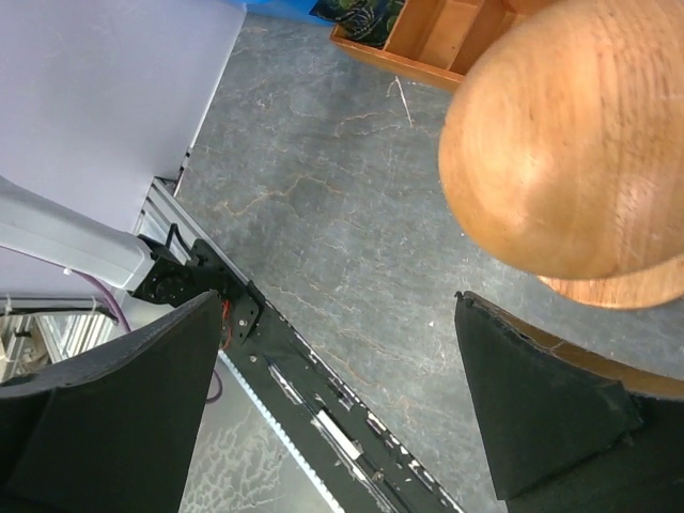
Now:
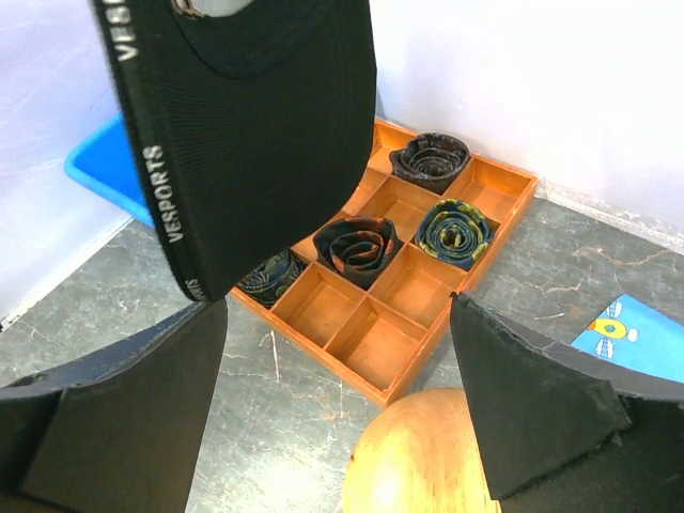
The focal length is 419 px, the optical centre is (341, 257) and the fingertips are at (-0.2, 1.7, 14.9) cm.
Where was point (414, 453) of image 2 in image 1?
[505, 83]
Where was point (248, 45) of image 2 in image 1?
out of view
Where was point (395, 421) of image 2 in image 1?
[486, 62]
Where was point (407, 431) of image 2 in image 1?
[499, 64]
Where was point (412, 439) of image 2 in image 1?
[504, 70]
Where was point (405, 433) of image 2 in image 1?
[496, 68]
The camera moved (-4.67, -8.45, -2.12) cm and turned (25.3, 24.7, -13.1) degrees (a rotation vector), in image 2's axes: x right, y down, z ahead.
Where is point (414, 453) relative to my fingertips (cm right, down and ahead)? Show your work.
Match in image 1: (505, 83)
Lens distortion: small
Corrected for the turn = (505, 83) rotated by (-25.3, -24.7, 13.1) degrees = (322, 300)
Shift in y = 300 - 453 = -153 px
Pixels from centre = 300 - 257 = 43 px
Depth = (focal length · move down - pixels from centre · move ahead) / shift = (419 · (-8.45) - 43 · (-2.12)) / (-153) = (-3540.55 - (-91.16)) / (-153) = -3449.39 / (-153) = 22.5 cm
Right of the camera = (x - centre x) · depth / focal length = (414 - 341) · 22.5 / 419 = 3.9 cm
Down from the camera = (y - centre y) · depth / focal length = (453 - 257) · 22.5 / 419 = 10.5 cm
Offset = (right, down, depth) - fingertips = (3.9, 10.5, 22.5) - (-0.2, 1.7, 14.9) = (4.1, 8.8, 7.6) cm
Would closing now pinch that exact spot? no
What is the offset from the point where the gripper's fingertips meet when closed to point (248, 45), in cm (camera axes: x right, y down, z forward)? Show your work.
Match in image 1: out of view, so can't triangulate
Estimated depth ≈ 13.0 cm
Right of the camera = (x - centre x) · depth / focal length = (248 - 341) · 13.0 / 419 = -2.9 cm
Down from the camera = (y - centre y) · depth / focal length = (45 - 257) · 13.0 / 419 = -6.6 cm
Offset = (right, down, depth) - fingertips = (-2.9, -6.6, 13.0) - (-0.2, 1.7, 14.9) = (-2.7, -8.3, -1.9) cm
Would closing now pinch that exact spot? no
